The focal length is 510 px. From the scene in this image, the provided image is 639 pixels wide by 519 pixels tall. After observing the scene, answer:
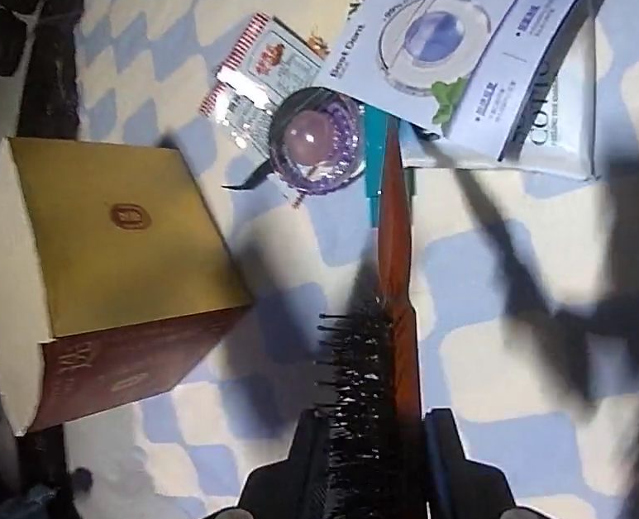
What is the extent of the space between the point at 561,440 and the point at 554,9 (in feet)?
0.614

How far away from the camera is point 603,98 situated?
0.180 metres

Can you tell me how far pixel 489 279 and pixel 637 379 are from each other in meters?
0.083

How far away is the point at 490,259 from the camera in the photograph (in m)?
0.228

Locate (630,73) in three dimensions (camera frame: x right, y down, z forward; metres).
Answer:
(0.123, -0.079, 0.170)

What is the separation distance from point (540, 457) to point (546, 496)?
0.021 metres

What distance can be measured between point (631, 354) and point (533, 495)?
3.50 inches

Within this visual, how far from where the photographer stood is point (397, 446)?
114 millimetres

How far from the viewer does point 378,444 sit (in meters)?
0.115

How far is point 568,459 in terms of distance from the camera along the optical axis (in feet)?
0.665

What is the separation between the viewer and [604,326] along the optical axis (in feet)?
0.621

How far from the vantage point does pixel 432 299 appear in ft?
0.832

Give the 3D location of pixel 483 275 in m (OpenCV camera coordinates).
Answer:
(0.077, 0.007, 0.232)

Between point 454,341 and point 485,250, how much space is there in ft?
0.161

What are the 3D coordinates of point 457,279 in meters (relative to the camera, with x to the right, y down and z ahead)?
(0.067, 0.009, 0.243)

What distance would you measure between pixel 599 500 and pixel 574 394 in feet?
0.178

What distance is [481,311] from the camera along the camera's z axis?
0.233 metres

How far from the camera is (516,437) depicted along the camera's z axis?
222 mm
